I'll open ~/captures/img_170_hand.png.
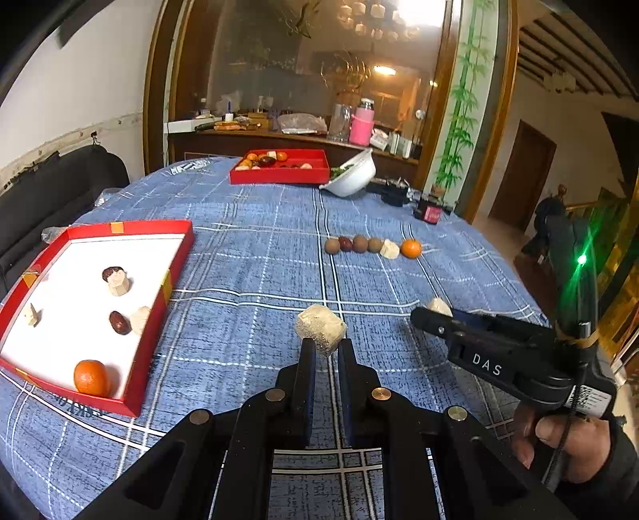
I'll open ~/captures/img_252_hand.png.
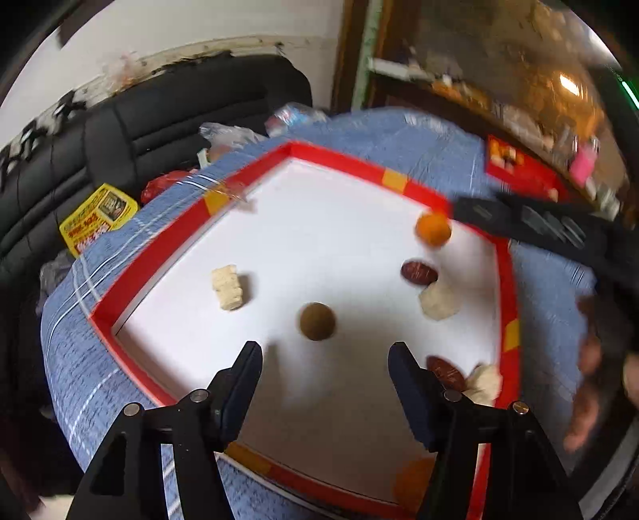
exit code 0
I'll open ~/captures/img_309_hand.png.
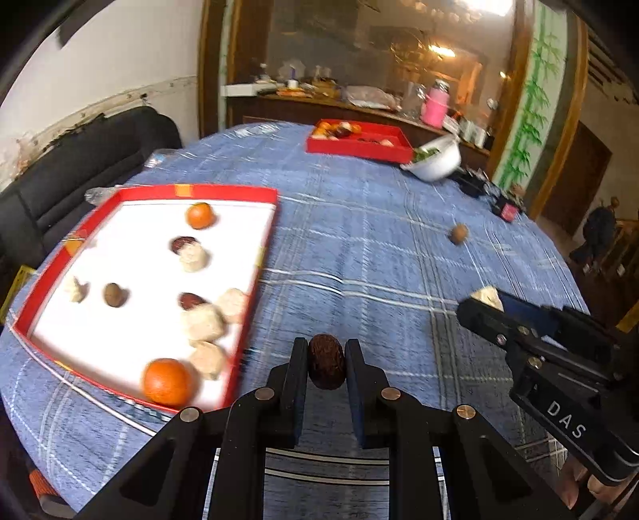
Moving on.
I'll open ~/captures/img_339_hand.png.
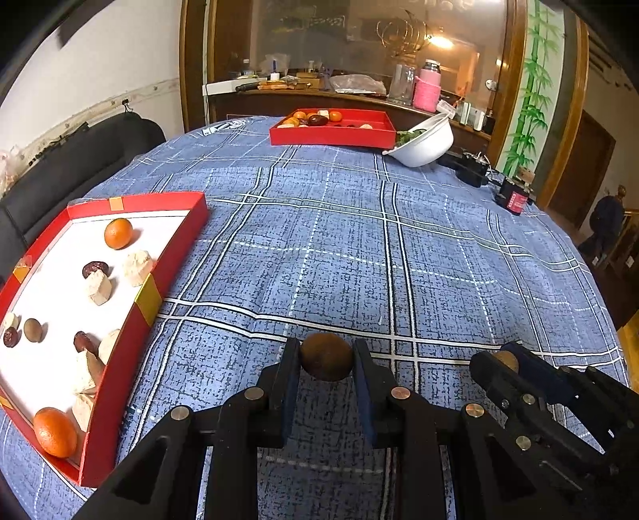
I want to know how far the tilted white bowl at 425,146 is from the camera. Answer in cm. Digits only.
31.3
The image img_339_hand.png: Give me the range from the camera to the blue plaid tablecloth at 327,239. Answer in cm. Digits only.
21.8
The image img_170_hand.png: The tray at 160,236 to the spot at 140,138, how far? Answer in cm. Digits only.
152.1
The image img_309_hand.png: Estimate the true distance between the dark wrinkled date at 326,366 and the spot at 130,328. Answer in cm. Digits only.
17.0
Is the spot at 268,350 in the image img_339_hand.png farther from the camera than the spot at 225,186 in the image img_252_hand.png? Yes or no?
No
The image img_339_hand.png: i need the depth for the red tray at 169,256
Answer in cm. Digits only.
16.3
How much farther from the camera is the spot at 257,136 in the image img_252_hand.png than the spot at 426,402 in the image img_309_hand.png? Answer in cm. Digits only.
55.4
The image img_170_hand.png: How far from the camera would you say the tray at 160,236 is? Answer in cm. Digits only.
29.7
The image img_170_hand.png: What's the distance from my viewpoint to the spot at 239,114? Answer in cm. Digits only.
94.0
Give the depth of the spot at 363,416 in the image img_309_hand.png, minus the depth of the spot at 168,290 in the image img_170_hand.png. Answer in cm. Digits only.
-15.0
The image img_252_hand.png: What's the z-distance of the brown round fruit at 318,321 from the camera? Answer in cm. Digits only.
14.2
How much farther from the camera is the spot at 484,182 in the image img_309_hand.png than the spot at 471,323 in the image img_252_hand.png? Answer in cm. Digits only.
27.9
